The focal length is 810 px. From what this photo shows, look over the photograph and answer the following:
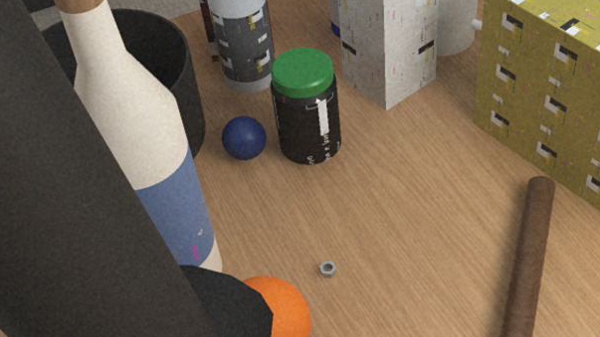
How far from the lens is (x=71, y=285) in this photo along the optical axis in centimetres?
32.2

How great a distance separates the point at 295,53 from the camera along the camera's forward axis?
2.411 ft

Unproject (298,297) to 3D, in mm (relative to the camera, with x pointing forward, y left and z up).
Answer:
(613, 1, -98)

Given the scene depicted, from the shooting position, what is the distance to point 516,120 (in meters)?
0.738

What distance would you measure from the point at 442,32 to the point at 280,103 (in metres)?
0.223

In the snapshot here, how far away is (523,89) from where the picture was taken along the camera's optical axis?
707 mm

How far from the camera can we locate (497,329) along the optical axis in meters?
0.639

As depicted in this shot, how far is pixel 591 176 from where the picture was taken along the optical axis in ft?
2.274

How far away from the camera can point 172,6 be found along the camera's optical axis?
6.912 feet

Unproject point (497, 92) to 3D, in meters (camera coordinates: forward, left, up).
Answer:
(0.740, -0.182, 0.070)

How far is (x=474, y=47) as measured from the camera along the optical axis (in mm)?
876

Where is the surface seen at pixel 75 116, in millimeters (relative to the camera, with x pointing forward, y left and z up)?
(303, 82, 19)

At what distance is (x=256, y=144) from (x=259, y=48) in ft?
0.369

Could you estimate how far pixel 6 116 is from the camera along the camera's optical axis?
27.2 cm
